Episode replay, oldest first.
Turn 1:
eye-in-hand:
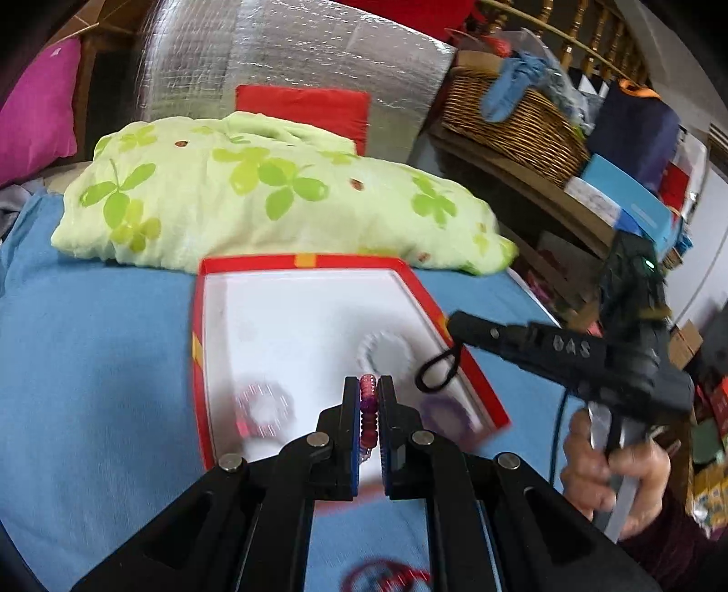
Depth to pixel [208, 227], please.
10.4 inches.
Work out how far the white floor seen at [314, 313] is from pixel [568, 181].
31.9 inches.
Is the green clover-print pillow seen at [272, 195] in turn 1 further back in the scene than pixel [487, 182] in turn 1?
Nope.
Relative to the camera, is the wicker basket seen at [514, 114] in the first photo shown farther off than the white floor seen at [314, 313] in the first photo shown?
Yep.
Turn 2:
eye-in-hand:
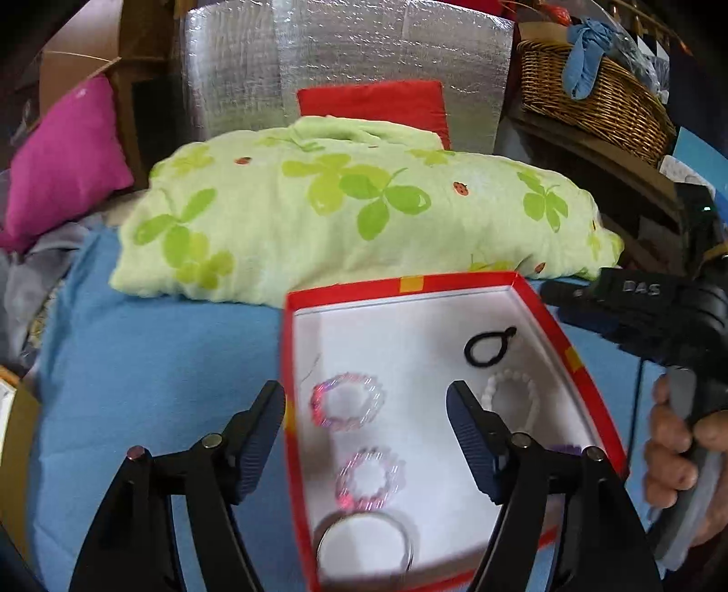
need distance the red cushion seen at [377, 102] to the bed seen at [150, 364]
30.0 inches.
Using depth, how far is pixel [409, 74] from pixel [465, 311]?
29.5 inches.
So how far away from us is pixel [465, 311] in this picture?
11.2 inches.
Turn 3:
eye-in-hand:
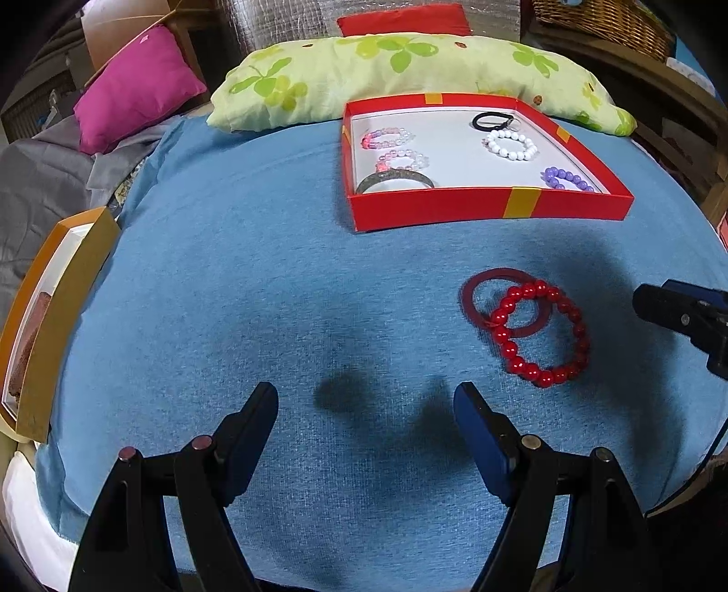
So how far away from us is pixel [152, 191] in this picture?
14.2 inches.
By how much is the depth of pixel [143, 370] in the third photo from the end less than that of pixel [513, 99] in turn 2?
15.9 inches.
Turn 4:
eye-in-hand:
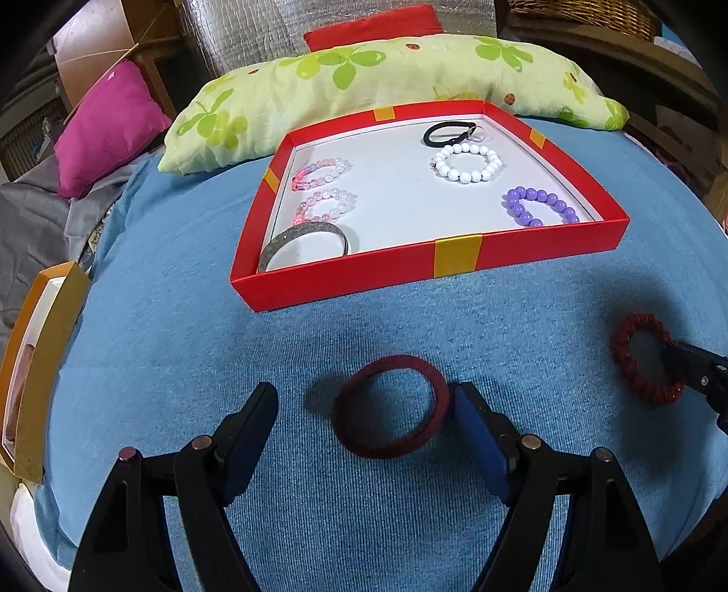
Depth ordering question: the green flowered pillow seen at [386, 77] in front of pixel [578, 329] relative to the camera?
Nope.
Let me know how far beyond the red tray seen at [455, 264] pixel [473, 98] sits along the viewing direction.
4.8 inches.
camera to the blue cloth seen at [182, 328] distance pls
7.0 inches.
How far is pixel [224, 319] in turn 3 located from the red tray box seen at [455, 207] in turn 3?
6.9 inches.
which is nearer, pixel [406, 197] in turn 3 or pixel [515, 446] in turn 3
Pixel [515, 446] in turn 3.
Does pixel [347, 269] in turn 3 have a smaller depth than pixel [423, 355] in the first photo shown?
Yep.
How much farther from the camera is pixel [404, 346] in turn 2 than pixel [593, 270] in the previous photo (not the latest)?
4.1 inches.
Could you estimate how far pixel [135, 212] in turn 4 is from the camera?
14.8 inches.
